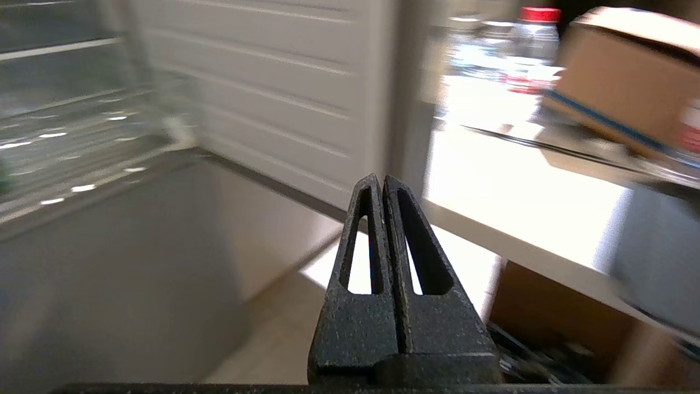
(1) How far into the scene is point column 638, row 88, counting from the camera?
[A] 19.2 centimeters
[B] 102.2 centimeters
[C] 58.5 centimeters
[D] 33.5 centimeters
Solution: C
(2) Say which is more distant from the camera: point column 612, row 197 or point column 576, row 133.
[A] point column 612, row 197
[B] point column 576, row 133
Solution: B
(3) What is the depth value of point column 456, row 122?
[A] 34.0 centimeters
[B] 70.7 centimeters
[C] 147.0 centimeters
Solution: B
(4) what is distance of point column 607, row 218 to the camera
[A] 45.7 centimeters
[B] 28.1 centimeters
Solution: A
